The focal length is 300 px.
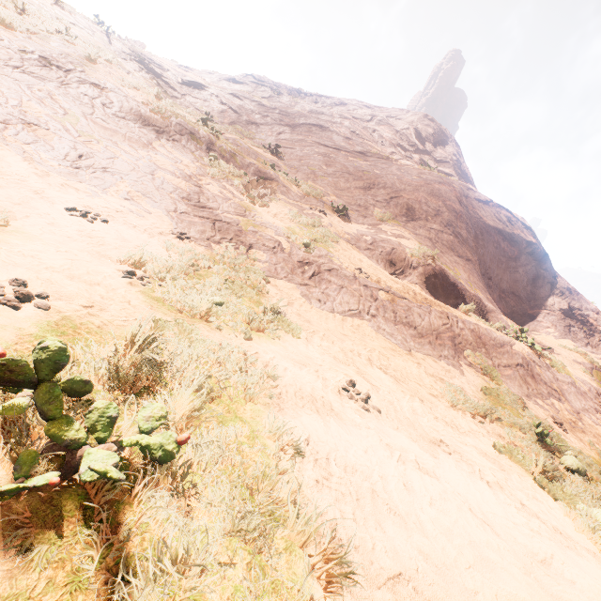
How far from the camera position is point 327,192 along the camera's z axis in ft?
46.5

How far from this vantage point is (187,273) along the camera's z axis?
525 cm

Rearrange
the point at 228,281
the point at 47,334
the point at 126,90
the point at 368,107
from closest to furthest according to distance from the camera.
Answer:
the point at 47,334 → the point at 228,281 → the point at 126,90 → the point at 368,107

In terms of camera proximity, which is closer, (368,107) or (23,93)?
(23,93)

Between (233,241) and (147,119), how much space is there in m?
5.95

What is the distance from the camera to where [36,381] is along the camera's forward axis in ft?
4.82

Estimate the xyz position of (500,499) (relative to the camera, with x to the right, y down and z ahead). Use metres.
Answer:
(2.23, 2.21, 3.34)

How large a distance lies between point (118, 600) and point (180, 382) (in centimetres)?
143

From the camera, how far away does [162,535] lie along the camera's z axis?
1.30m

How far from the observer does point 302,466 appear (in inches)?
91.5

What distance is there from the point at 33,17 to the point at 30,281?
1799cm

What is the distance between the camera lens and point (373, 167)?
720 inches

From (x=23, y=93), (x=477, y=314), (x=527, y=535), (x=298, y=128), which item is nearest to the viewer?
(x=527, y=535)

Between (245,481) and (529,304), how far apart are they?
22209 millimetres

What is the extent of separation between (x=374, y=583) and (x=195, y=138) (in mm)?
12453

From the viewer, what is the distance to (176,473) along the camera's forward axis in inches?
65.1

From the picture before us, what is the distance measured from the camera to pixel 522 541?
108 inches

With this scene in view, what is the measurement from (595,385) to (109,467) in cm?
1606

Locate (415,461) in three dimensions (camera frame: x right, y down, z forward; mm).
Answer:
(1210, 1695, 3162)

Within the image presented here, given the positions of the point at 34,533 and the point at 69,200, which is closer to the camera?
the point at 34,533

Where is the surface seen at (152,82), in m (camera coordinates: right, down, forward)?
(-8.81, -13.00, 17.89)

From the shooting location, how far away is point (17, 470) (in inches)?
51.6

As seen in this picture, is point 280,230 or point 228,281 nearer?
point 228,281
